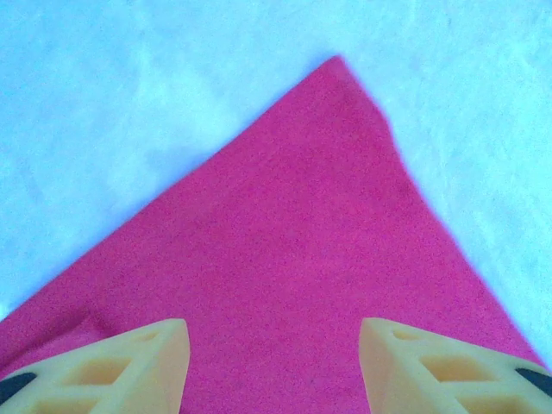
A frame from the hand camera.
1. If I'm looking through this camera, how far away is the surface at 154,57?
18.1 centimeters.
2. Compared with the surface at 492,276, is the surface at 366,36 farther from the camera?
Nope
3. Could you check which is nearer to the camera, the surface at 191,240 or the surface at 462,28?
The surface at 191,240, by the look of it.
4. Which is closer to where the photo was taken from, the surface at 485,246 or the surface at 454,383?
I'd say the surface at 454,383.
